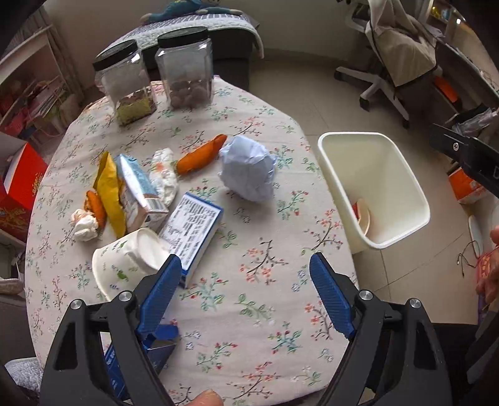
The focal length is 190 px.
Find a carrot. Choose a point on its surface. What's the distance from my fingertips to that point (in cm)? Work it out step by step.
Where the fingertips would meet: at (245, 257), depth ≈ 13.1 cm
Carrot: at (196, 160), depth ≈ 25.8 cm
Ahead = object depth - fingertip depth = 25.8 - 13.1 = 12.7 cm
Right of the fingertips ≈ -6.8 cm
Down from the fingertips ≈ -10.0 cm
Straight-line distance = √(ahead² + right² + down²) = √(12.7² + (-6.8)² + (-10.0)²) = 17.5 cm
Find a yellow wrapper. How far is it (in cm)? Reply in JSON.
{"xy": [106, 184], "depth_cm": 21.4}
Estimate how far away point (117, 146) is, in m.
0.29
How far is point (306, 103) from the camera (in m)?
0.77
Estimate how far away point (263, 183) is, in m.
0.22
